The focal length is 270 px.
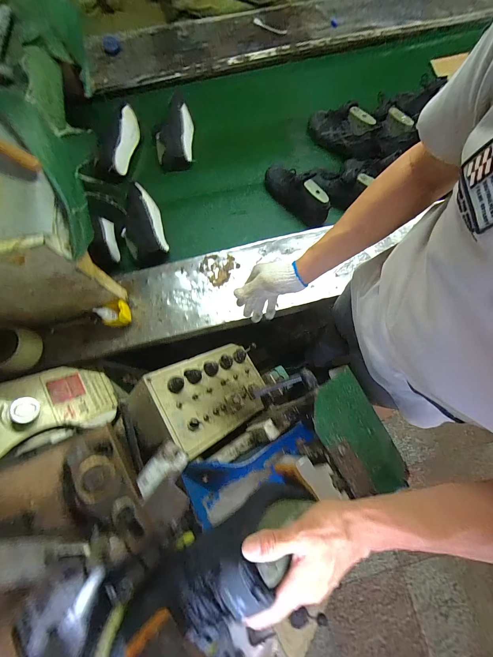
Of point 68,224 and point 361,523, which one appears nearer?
point 361,523

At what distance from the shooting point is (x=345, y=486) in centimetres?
37.2

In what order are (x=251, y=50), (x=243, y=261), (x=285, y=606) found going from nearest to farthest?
(x=285, y=606) → (x=243, y=261) → (x=251, y=50)

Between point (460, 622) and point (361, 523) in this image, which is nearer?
point (361, 523)

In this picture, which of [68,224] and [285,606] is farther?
[68,224]

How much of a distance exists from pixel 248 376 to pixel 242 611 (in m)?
0.574

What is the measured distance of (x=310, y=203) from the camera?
859mm

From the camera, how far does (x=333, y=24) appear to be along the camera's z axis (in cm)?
102.0

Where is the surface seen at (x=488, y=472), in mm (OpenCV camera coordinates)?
(1116, 664, 1256)

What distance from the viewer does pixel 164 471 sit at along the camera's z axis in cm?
40.2

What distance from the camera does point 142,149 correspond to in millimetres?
1062

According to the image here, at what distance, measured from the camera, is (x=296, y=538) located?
271 mm

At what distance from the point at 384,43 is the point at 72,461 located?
5.409 ft

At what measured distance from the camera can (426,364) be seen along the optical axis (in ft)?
1.060

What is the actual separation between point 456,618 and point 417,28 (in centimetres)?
243.6

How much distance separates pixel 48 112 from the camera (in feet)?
1.918

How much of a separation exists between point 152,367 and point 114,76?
44.10 inches

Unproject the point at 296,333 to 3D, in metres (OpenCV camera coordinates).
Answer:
(0.264, 0.026, 1.448)

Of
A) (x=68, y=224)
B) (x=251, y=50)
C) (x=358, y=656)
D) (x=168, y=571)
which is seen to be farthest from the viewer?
(x=358, y=656)

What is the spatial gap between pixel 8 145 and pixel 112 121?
81.3 centimetres

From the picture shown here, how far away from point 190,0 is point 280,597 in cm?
242.1

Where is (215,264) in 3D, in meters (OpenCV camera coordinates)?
(-0.095, -0.196, 0.836)

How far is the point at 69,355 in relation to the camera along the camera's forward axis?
0.808 metres
